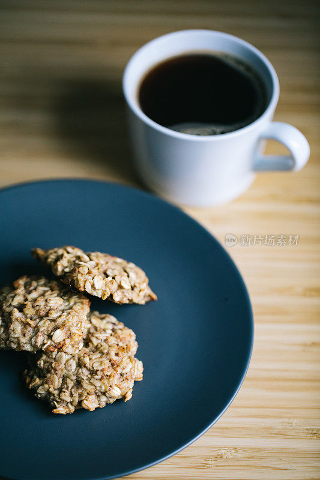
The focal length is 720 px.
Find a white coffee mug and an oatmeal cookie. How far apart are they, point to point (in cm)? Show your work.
White coffee mug: pixel (211, 152), depth: about 38.8 cm
Oatmeal cookie: pixel (98, 273), depth: about 34.9 cm
Offset in the image plane: about 8.6 cm
Depth offset = 38.8 - 34.9 = 3.9 cm
Distance = sqrt(offset in the image plane^2 + depth offset^2) = sqrt(8.6^2 + 3.9^2) = 9.4 cm
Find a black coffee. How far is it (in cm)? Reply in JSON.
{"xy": [203, 93], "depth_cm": 41.7}
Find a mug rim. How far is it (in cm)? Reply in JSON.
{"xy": [203, 137], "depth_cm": 38.1}
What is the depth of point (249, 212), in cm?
44.2
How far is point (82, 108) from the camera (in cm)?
47.7
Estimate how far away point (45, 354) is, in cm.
34.6
